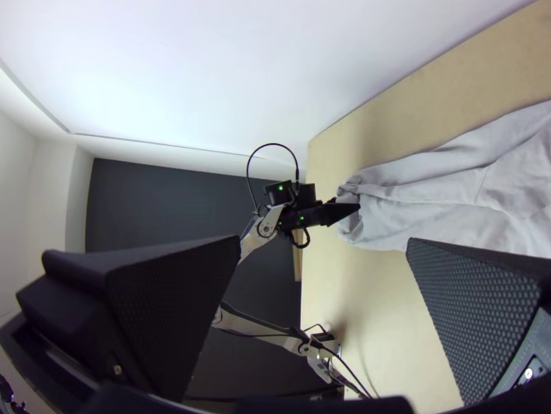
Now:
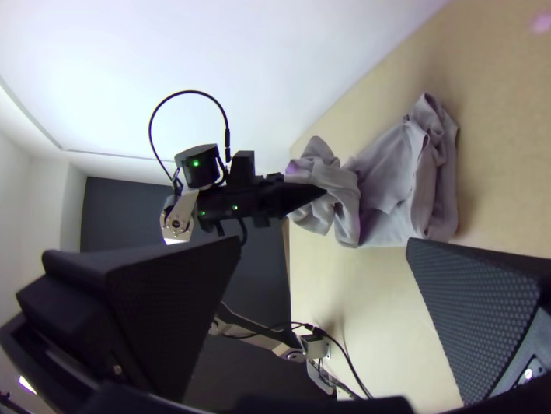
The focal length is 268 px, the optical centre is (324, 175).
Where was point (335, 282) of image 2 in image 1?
[351, 286]
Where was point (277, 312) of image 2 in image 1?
[282, 299]
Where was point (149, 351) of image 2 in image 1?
on the gripper
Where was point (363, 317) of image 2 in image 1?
[378, 324]
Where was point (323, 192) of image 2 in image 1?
[358, 208]
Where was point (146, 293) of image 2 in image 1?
on the gripper
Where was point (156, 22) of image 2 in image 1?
[177, 14]
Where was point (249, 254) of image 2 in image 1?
hidden
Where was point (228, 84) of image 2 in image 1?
[252, 79]
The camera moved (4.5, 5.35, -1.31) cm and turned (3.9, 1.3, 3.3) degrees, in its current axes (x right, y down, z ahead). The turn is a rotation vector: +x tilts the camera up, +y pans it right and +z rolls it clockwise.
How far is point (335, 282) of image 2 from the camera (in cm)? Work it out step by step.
In image 1: (351, 286)
Lens distortion: too large to triangulate
Depth ≈ 63.3 cm
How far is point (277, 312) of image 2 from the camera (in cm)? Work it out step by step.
In image 1: (282, 299)
Lens distortion: too large to triangulate
Depth ≈ 171.1 cm
